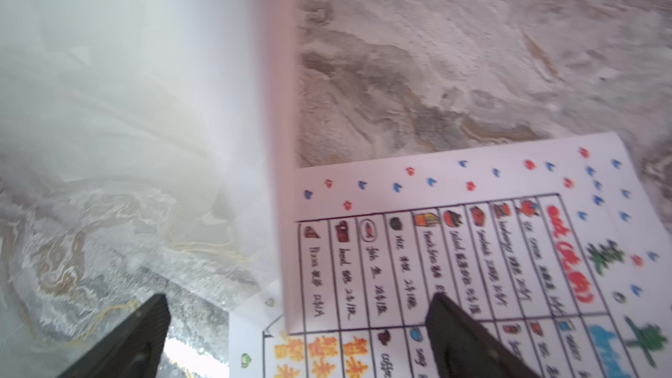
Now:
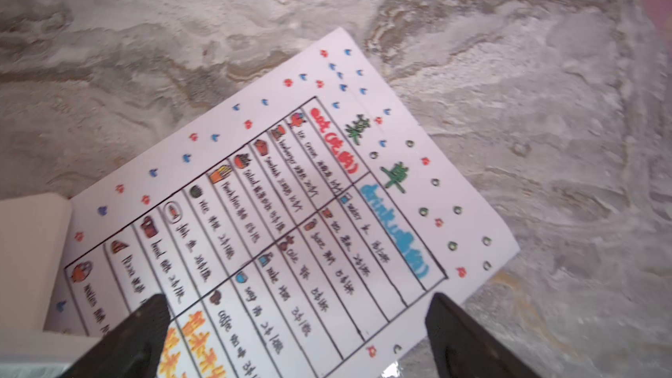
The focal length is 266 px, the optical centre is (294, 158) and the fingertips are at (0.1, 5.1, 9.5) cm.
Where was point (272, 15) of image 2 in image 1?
[530, 87]
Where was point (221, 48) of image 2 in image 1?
[463, 98]
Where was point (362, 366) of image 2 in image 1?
out of view
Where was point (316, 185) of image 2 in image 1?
[531, 289]
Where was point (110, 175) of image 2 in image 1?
[324, 166]
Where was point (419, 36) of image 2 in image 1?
out of view
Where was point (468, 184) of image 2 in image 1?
out of view
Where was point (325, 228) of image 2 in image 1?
[530, 343]
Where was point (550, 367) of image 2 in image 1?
out of view
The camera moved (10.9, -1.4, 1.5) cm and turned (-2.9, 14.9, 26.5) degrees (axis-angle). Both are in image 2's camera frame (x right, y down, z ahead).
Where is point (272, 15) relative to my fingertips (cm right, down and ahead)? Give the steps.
Match in image 1: (530, 87)
Lens distortion: small
With the camera's turn undone = (530, 87) rotated by (2.9, -14.9, -26.5) degrees = (384, 13)
Disparity in x = 384 - 272 = 112 px
Pixels from centre = 384 - 294 = 90 px
Depth = (focal length × move right - pixels from centre × move ahead) / disparity = (266 × 10.9 - 90 × 1.5) / 112 = (2899.4 - 135) / 112 = 2764.4 / 112 = 24.7 cm
Right of the camera ≈ -2.1 cm
Down from the camera ≈ -12.3 cm
Offset = (right, down, depth) - fingertips = (-2.1, -12.3, 24.7) - (0.1, 5.1, 9.5) = (-2.2, -17.4, 15.2) cm
Would closing now pinch that exact spot? no
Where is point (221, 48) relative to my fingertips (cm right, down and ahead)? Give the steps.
Match in image 1: (463, 98)
Lens distortion: small
With the camera's turn undone = (463, 98) rotated by (2.9, -14.9, -26.5) degrees = (340, 42)
Disparity in x = 340 - 221 = 119 px
Pixels from centre = 340 - 294 = 46 px
Depth = (focal length × move right - pixels from centre × move ahead) / disparity = (266 × 10.9 - 46 × 1.5) / 119 = (2899.4 - 69) / 119 = 2830.4 / 119 = 23.8 cm
Right of the camera ≈ -6.6 cm
Down from the camera ≈ -9.2 cm
Offset = (right, down, depth) - fingertips = (-6.6, -9.2, 23.8) - (0.1, 5.1, 9.5) = (-6.7, -14.3, 14.3) cm
Would closing now pinch that exact spot? no
